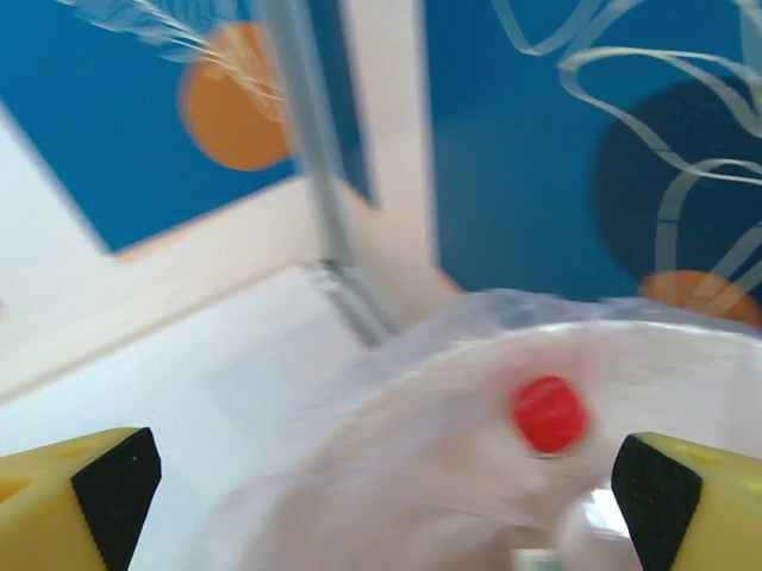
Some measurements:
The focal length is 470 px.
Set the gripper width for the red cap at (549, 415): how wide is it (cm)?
2.8 cm
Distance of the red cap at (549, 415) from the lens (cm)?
18.9 cm
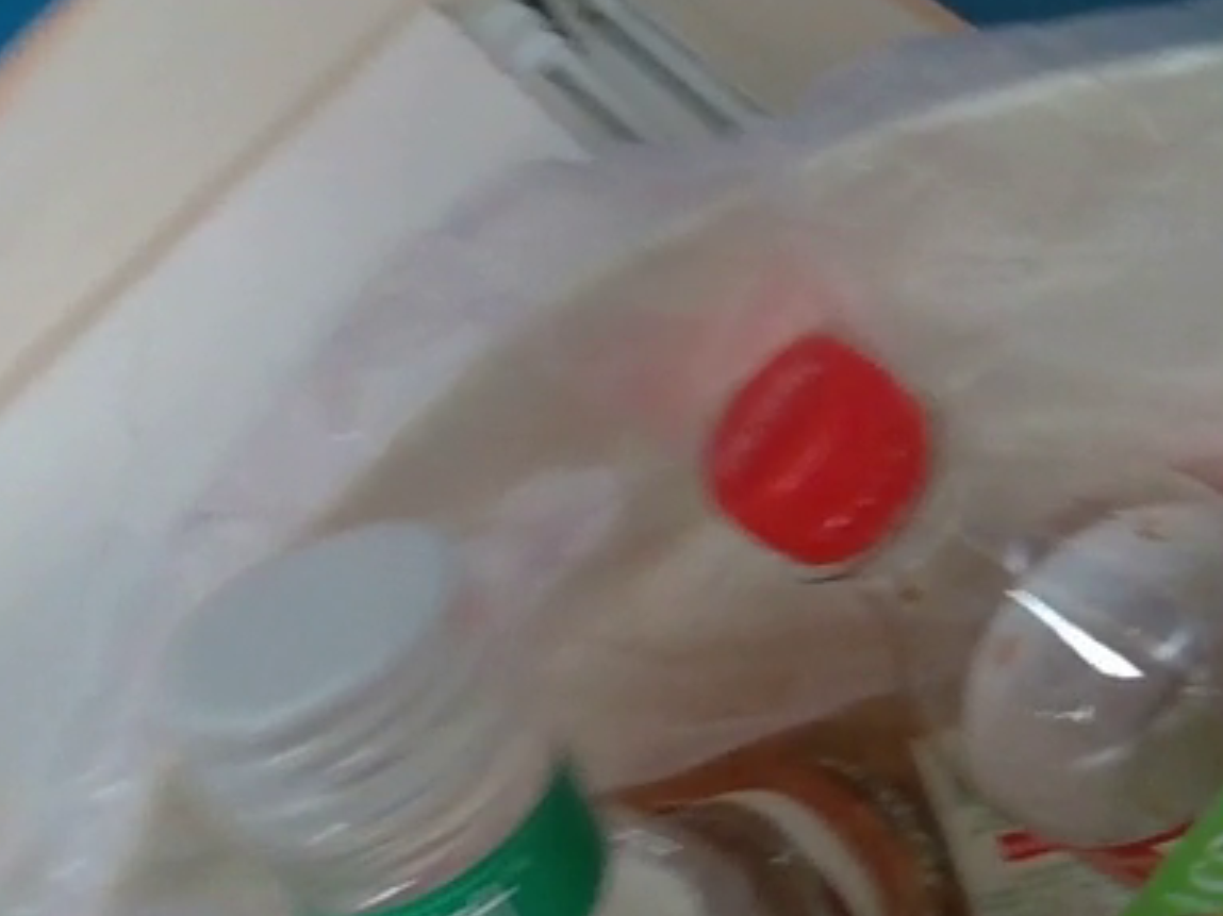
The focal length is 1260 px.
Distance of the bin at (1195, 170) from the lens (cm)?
14.9 cm
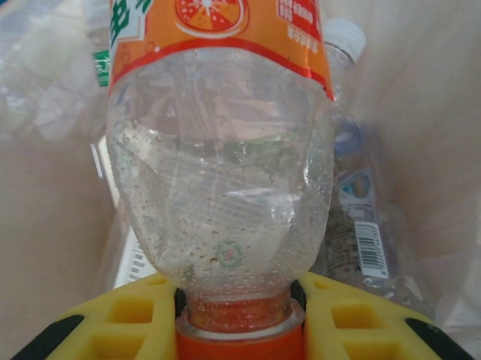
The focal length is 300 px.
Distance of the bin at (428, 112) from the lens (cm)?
19.0 cm
